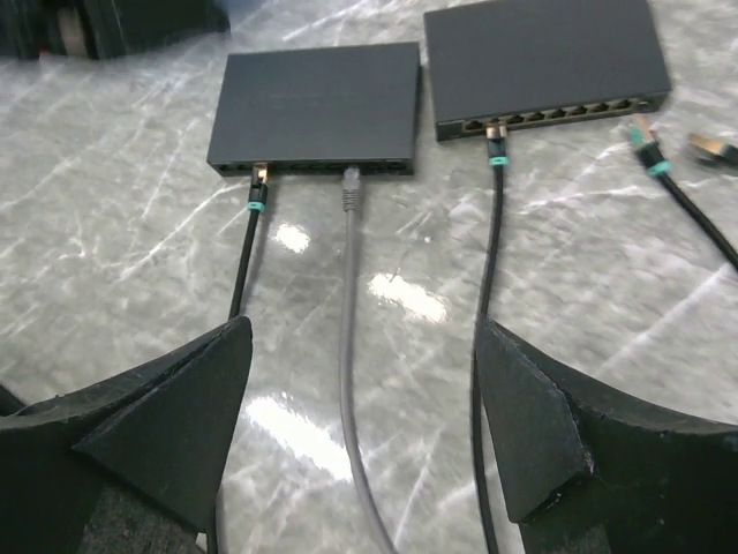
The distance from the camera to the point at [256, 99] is 35 cm.
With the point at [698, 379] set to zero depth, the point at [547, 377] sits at -18 cm.
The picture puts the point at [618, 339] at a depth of 28 cm.
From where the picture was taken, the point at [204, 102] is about 39 cm away.
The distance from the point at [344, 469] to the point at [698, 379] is 22 cm.
